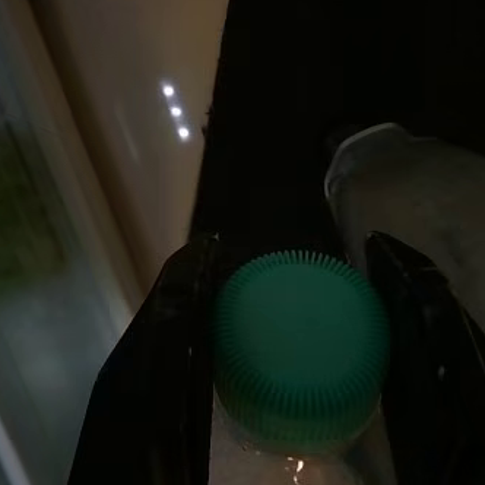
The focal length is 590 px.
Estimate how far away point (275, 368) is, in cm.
8.5
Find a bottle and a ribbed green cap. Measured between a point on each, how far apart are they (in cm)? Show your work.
Bottle: at (300, 446), depth: about 8.4 cm
Ribbed green cap: at (300, 320), depth: about 8.9 cm
Gap in the image plane: about 1.7 cm
Depth gap = 8.9 - 8.4 = 0.5 cm
Total distance = sqrt(gap in the image plane^2 + depth gap^2) = sqrt(1.7^2 + 0.5^2) = 1.8 cm
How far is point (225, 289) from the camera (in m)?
0.093
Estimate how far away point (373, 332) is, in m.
0.088
